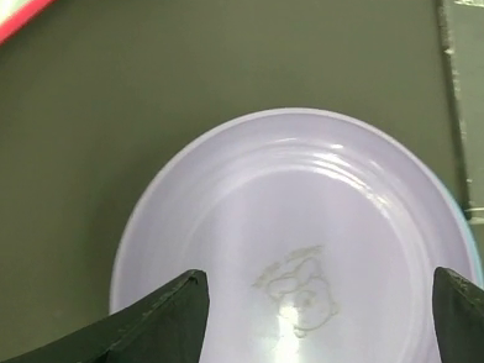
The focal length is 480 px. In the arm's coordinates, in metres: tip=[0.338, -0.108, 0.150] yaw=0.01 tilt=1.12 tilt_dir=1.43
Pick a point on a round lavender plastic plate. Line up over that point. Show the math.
Round lavender plastic plate: pixel (315, 224)
Where the gripper would land: (252, 303)
Gap right in the image ≈ 0.034 m
Gap up in the image ≈ 0.046 m
Image right, in the arm's axes = (cos(yaw), sin(yaw)) = (cos(0.01), sin(0.01)) = (1.000, 0.010)
Image up, in the arm's axes = (-sin(yaw), cos(yaw)) = (-0.010, 1.000)
Move = gap right × image right + gap up × image up = 0.034 × (1.000, 0.010) + 0.046 × (-0.010, 1.000) = (0.034, 0.046) m
Target = tip + move = (0.338, -0.108) + (0.034, 0.046) = (0.372, -0.062) m
Distance to move = √(0.034² + 0.046²) = 0.057 m
Lined up already (within 0.02 m)? 0.057 ≥ 0.02, so no
